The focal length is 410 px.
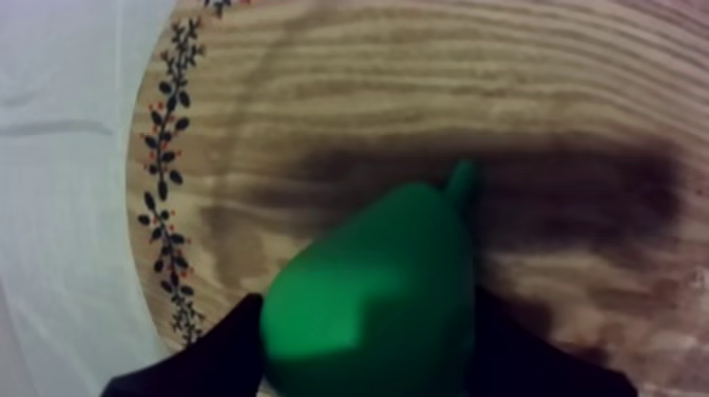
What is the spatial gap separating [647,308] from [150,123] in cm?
24.2

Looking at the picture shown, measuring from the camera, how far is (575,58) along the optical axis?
0.124 m

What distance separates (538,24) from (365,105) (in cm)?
7.2

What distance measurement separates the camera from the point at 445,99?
14.2 centimetres

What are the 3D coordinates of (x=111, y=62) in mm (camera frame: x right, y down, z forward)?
(-145, -83, 203)

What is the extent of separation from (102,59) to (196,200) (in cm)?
12.0

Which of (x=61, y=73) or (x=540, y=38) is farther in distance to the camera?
(x=61, y=73)

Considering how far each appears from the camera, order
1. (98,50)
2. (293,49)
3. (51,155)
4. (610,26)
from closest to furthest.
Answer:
1. (610,26)
2. (293,49)
3. (98,50)
4. (51,155)

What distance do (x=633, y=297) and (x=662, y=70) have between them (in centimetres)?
9.0

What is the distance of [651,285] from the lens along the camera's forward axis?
13.1 cm

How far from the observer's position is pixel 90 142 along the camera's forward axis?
0.219 m

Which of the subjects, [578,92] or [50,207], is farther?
[50,207]

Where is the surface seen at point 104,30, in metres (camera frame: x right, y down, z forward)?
(-0.153, -0.106, 0.200)

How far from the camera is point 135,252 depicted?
0.198m

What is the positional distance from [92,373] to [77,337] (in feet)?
0.114

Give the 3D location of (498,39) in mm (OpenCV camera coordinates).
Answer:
(51, -58, 131)

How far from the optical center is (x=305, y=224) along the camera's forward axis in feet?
0.559

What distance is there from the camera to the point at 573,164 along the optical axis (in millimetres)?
133

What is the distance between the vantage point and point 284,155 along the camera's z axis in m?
0.166

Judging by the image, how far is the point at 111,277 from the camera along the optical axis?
0.773ft

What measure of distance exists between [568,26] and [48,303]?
40.6 cm

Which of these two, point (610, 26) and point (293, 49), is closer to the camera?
point (610, 26)

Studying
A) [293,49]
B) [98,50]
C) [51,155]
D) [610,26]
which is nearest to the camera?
[610,26]
